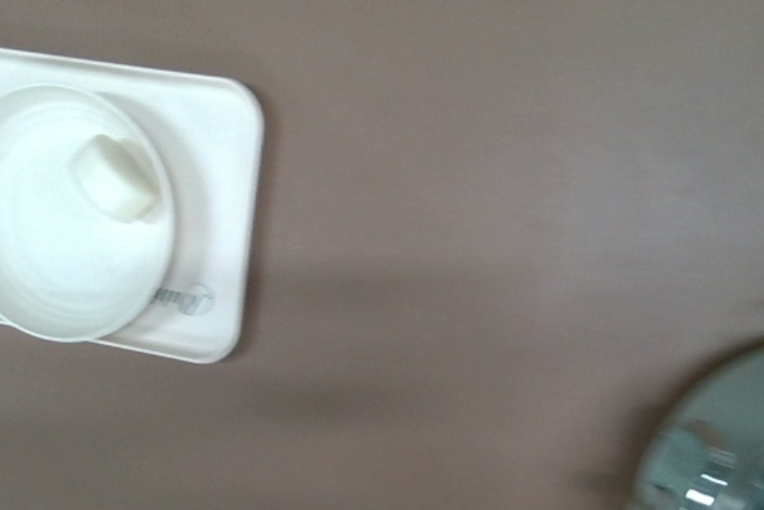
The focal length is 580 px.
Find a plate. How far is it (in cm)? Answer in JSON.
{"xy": [59, 208], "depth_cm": 46.9}
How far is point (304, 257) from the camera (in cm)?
44.7
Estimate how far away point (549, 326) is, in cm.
42.7
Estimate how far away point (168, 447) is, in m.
0.494
